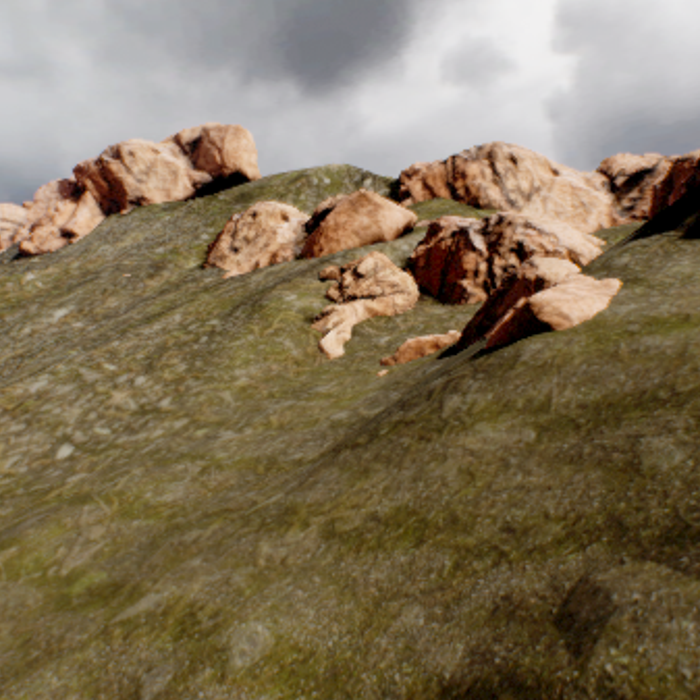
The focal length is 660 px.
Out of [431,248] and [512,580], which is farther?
[431,248]

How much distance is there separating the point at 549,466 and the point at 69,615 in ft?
33.4

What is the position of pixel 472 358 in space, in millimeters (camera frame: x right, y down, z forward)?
(3458, 155, 18789)

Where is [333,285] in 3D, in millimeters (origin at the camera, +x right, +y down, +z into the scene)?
(-1018, -4151, 41023)

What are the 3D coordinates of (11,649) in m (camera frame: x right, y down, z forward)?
(-6.65, 5.79, 13.78)

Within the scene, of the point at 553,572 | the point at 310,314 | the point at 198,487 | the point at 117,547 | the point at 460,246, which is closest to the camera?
the point at 553,572

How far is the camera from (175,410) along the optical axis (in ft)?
100

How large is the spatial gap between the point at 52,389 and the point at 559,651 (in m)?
33.6

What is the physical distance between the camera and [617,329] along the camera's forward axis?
15.7 metres

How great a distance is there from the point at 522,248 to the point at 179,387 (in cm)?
2102

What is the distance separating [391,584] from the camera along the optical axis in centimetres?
1143

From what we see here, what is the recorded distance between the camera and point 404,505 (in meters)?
13.4

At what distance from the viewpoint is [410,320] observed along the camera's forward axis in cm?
3828

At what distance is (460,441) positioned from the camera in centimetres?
1440

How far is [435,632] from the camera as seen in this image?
9930 millimetres

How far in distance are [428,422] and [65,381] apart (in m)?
27.5

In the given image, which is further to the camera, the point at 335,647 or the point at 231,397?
the point at 231,397

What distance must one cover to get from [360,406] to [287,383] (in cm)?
818

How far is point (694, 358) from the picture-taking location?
13.0 meters

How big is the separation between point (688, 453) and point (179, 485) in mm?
14781

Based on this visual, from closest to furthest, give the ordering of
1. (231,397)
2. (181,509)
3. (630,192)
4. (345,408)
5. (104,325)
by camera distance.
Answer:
(181,509)
(345,408)
(231,397)
(104,325)
(630,192)

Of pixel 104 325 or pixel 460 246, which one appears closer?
pixel 460 246

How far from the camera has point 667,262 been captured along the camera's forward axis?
752 inches
